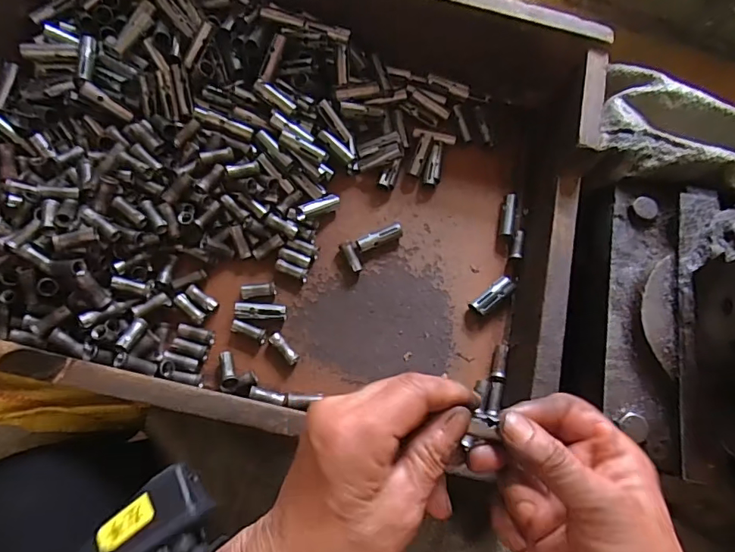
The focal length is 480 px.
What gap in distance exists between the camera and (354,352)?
1.185ft

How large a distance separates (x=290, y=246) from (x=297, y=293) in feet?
0.119

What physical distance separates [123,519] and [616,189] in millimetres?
394

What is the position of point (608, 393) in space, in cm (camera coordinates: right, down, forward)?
(16.8, 8.2, 33.6)

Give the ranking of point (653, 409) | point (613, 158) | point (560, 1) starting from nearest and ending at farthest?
point (653, 409), point (613, 158), point (560, 1)

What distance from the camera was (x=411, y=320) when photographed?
371 mm

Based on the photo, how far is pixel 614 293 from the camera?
358mm

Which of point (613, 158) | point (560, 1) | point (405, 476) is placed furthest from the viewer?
point (560, 1)

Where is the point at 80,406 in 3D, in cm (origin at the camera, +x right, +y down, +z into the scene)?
(-20.1, 9.1, 33.8)

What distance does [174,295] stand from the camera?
1.137 ft

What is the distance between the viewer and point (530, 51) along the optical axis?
1.245ft

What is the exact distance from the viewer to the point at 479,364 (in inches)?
14.36

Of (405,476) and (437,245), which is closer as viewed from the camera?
(405,476)

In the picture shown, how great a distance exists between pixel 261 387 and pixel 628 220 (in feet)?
1.003

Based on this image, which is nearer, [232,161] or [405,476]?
[405,476]

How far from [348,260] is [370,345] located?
6.7 centimetres

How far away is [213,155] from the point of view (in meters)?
0.358

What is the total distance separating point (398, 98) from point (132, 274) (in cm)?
25.2

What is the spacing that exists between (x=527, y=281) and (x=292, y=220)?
0.611 ft

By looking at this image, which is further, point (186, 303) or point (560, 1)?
point (560, 1)

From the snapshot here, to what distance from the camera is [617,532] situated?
20.6 cm

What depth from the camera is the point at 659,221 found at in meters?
0.372

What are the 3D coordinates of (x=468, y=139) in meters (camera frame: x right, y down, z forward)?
(0.086, -0.116, 0.411)
